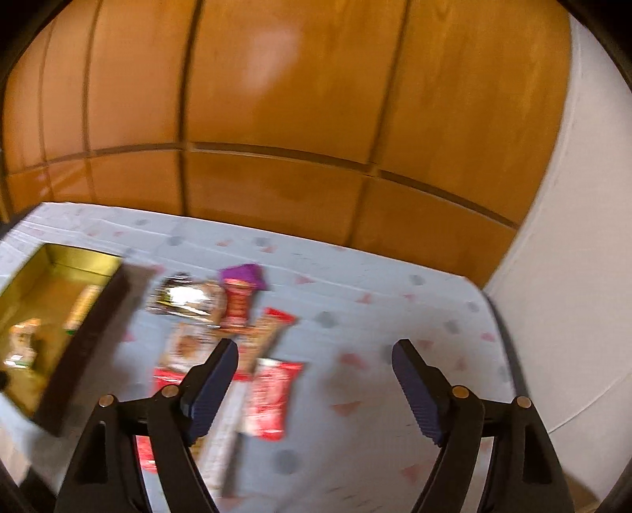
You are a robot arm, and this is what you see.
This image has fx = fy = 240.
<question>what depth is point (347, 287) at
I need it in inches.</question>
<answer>15.5 in</answer>
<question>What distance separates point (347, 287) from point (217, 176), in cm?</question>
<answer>34.0 cm</answer>
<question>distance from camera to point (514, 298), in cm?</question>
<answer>42.2 cm</answer>
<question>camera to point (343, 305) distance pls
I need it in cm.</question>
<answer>36.2 cm</answer>
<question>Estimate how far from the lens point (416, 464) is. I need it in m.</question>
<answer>0.189 m</answer>
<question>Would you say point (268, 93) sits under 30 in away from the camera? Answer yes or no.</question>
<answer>yes</answer>
